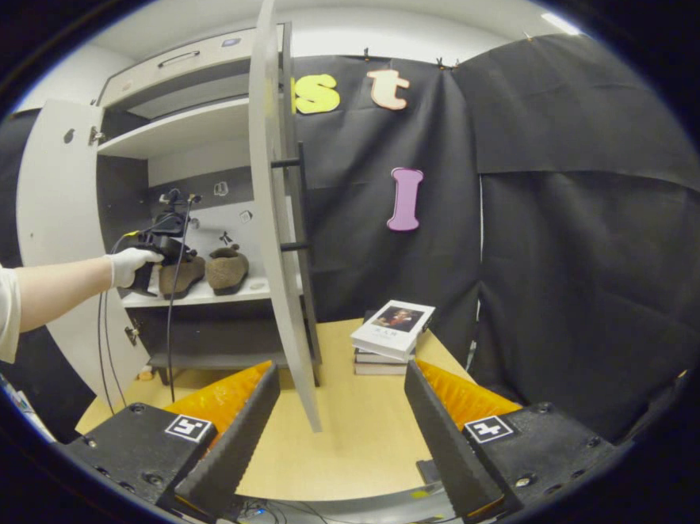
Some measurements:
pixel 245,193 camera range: 68.3 centimeters
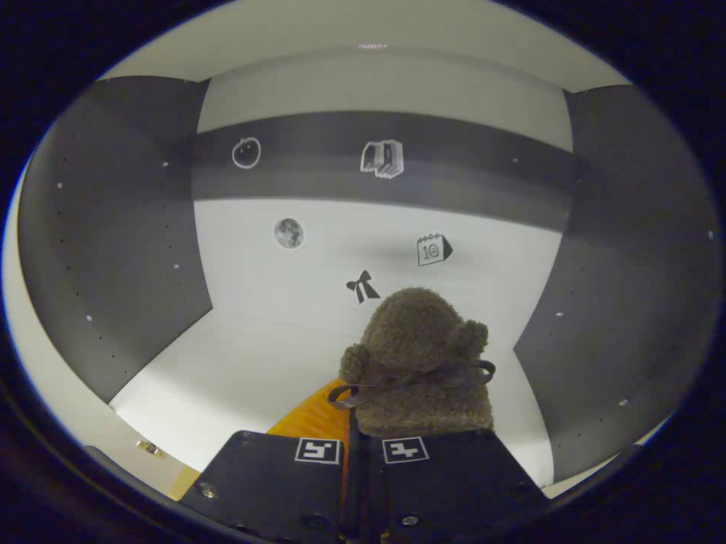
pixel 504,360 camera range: 28.9 centimeters
